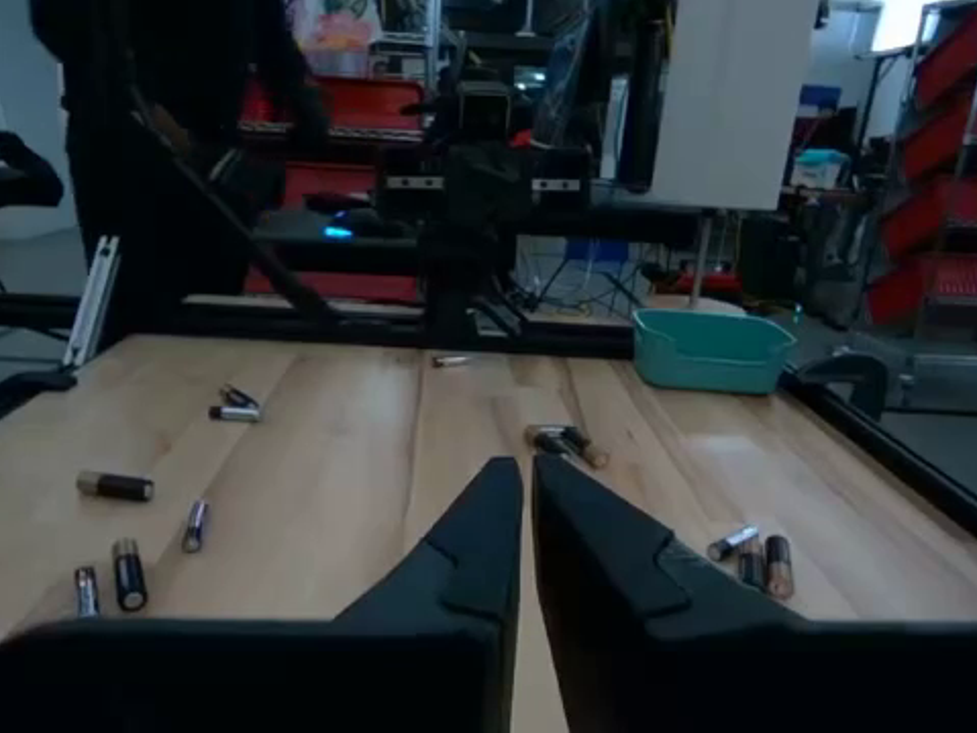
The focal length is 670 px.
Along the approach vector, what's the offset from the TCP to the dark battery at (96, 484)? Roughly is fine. 0.28 metres
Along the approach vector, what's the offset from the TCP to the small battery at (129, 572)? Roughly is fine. 0.19 metres
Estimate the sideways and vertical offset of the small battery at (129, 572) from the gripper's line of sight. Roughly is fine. Left 0.18 metres / down 0.16 metres
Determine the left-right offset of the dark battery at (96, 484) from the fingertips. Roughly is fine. Left 0.24 metres
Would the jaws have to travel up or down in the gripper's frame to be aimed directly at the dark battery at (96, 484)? Down
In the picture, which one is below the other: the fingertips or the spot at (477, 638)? The spot at (477, 638)
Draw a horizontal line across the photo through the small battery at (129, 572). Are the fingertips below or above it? Above
